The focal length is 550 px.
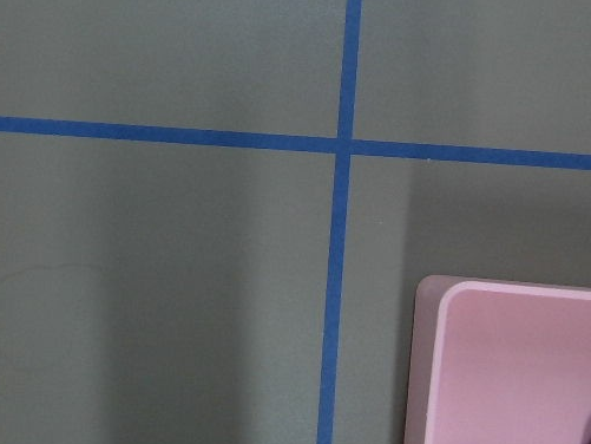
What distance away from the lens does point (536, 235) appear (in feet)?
1.171

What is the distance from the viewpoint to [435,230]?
359 mm

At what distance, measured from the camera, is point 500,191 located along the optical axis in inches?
14.05

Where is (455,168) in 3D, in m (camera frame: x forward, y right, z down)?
(0.357, 0.106, -0.036)

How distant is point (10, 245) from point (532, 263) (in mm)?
345

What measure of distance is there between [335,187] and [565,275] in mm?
163

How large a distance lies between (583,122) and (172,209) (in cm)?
27.8

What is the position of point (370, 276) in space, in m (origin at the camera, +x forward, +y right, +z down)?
(0.360, 0.050, 0.036)

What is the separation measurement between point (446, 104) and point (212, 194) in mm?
166

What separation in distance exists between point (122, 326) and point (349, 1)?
0.860 feet

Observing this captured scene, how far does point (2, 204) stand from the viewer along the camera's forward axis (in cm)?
36.5

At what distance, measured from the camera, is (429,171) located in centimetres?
35.8

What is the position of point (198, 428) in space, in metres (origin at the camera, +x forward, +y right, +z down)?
(0.366, -0.064, 0.135)

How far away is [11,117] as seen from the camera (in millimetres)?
364

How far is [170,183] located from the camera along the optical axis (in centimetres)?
36.2

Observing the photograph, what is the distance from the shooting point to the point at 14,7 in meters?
0.362

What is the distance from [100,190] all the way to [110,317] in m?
0.084

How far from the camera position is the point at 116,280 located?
0.365 meters
